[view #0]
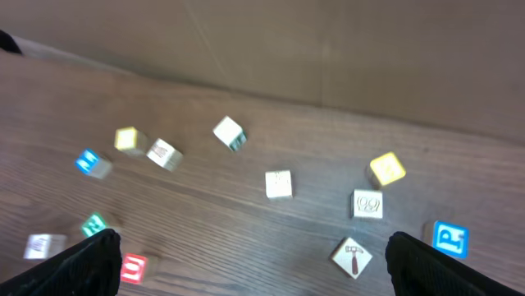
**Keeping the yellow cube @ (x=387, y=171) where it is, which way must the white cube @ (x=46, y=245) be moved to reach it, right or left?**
Right.

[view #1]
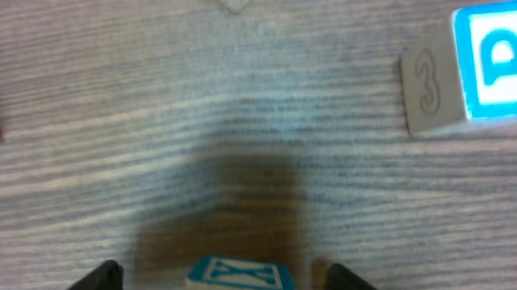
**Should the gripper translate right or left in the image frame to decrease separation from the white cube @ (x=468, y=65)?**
Right.

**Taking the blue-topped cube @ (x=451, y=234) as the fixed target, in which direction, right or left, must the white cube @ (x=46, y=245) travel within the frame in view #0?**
Right.

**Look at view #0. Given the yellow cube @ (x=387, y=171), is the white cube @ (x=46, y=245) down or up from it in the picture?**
Down.

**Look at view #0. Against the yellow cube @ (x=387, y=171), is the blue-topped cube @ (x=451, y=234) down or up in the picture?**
Down.

